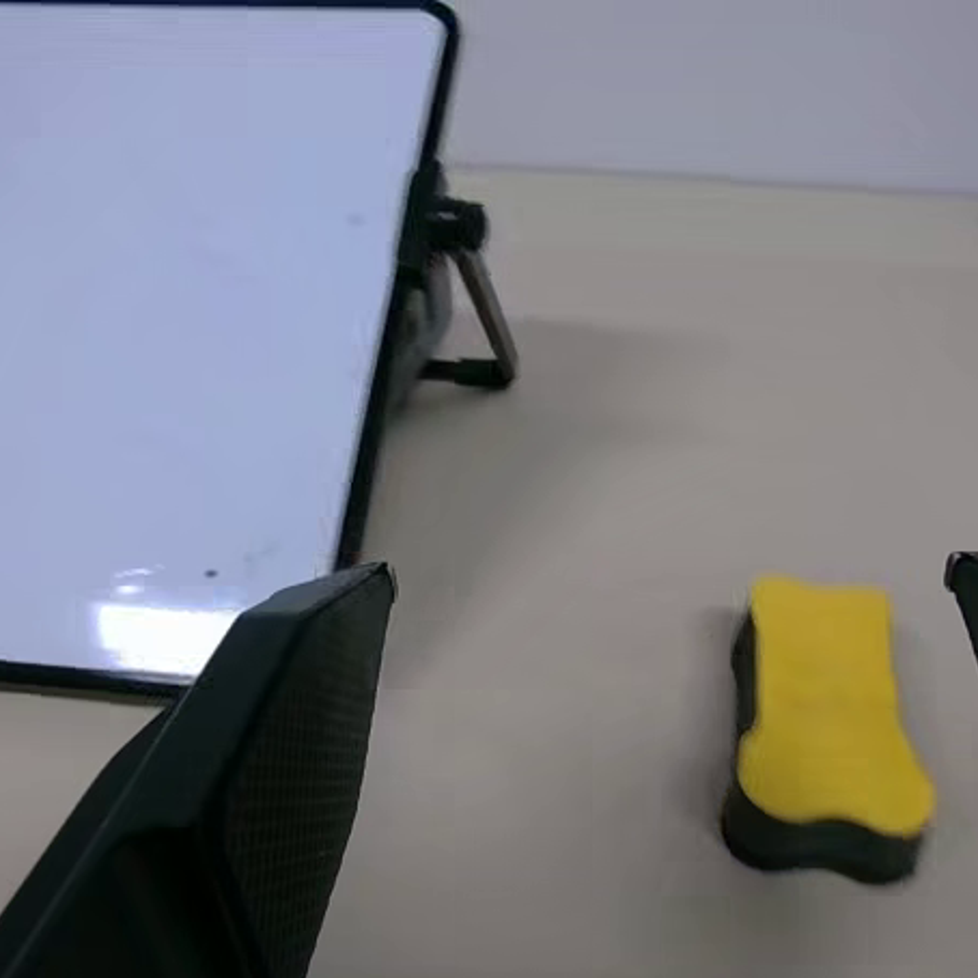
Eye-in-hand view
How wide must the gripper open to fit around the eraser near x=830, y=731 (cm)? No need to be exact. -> 3cm
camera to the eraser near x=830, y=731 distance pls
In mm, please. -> 170mm
